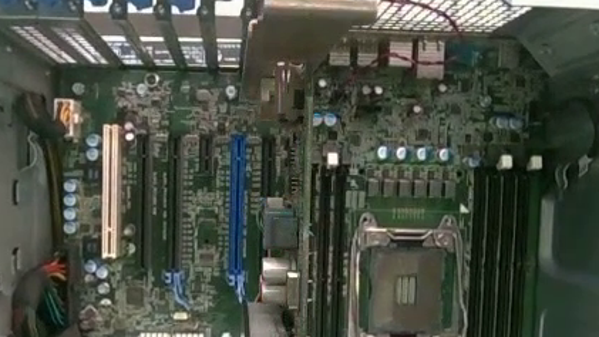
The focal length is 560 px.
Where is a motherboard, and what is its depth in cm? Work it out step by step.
Location: (403, 161)
Edges: (66, 238), (535, 251)
Size in the image = √((535 − 66)² + (251 − 238)²) = 469 px
Physical size ≈ 31.7 cm
Depth = focal length × physical size ÷ size in the image = 560 × 31.7 ÷ 469 = 37.9 cm
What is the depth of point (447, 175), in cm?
37.7
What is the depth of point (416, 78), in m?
0.372
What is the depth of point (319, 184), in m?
0.374
